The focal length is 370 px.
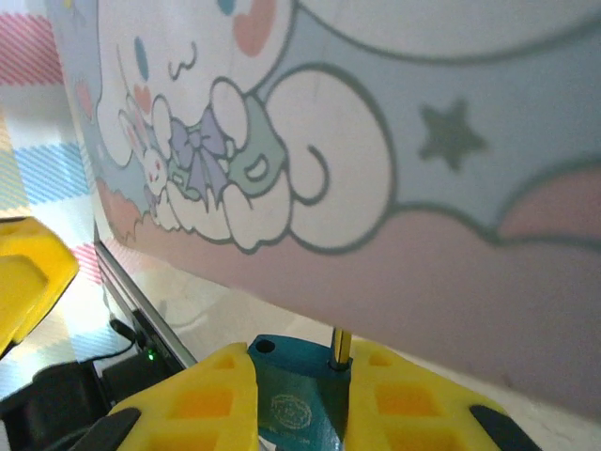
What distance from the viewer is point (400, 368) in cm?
7.7

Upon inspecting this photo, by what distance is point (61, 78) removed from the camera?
542 mm

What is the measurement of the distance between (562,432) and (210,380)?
0.331 feet

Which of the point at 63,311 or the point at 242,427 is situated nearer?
the point at 242,427

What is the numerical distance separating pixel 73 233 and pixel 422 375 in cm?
67.8

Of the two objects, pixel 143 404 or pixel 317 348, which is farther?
pixel 317 348

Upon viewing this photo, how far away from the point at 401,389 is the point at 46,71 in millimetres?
648

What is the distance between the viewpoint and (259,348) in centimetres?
8.9

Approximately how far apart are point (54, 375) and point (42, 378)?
0.011 meters

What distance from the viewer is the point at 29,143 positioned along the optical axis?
0.541 m

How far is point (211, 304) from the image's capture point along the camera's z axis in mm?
284

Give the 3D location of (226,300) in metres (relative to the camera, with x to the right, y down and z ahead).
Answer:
(-0.049, 0.052, 0.260)

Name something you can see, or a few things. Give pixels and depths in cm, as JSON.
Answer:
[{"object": "small teal padlock", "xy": [292, 408], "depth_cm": 8.0}]

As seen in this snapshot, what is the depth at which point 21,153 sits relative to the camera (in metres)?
0.539

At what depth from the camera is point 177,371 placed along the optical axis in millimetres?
405

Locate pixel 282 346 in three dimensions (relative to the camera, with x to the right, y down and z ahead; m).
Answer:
(-0.003, 0.029, 0.088)

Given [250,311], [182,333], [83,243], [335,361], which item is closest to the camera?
[335,361]

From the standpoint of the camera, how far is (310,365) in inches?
3.21
